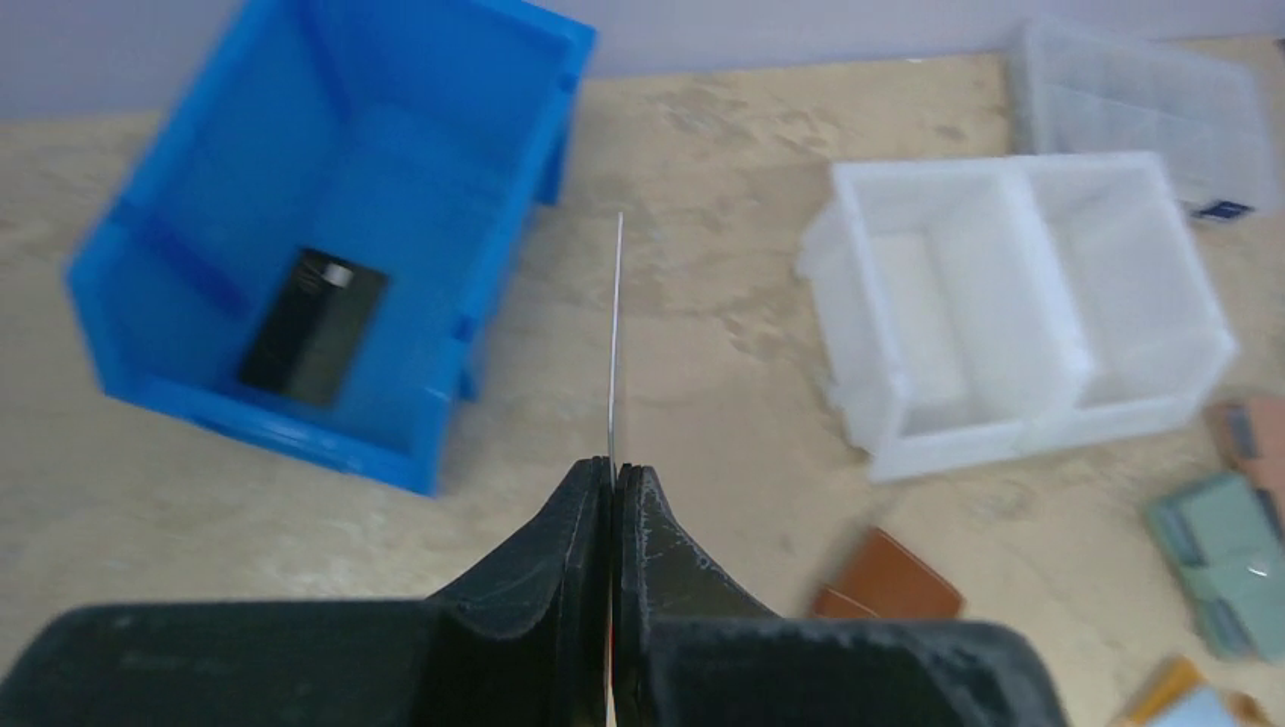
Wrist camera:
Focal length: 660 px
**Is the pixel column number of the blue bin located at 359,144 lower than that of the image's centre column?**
yes

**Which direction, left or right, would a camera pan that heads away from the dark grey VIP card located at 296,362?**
right

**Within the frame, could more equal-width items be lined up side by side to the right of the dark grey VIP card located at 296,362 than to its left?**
yes

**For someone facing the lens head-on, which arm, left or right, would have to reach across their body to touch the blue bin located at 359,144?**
left

